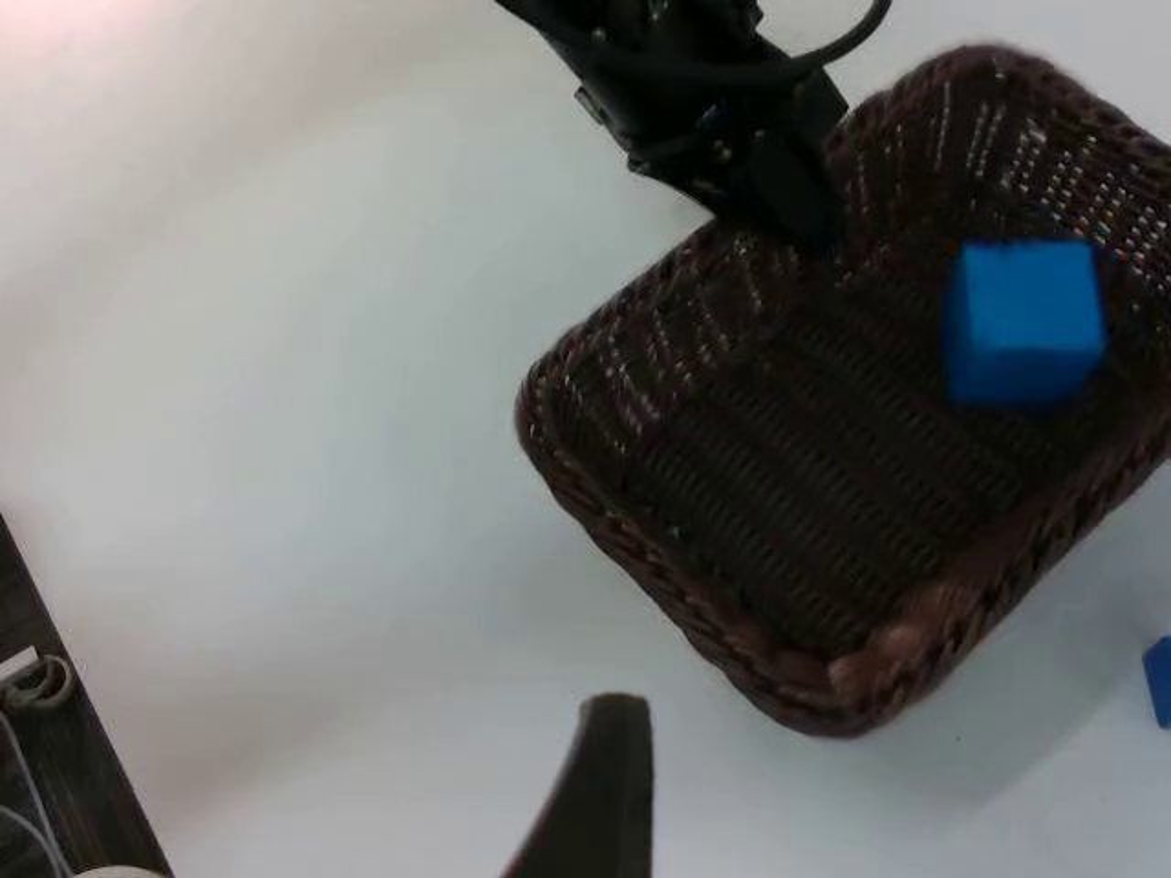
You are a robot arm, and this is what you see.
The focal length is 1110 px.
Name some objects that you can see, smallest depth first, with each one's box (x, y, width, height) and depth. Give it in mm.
1. blue cube: [1144, 637, 27, 91], 439 mm
2. blue cube: [944, 241, 163, 167], 451 mm
3. brown wicker basket: [518, 48, 653, 687], 502 mm

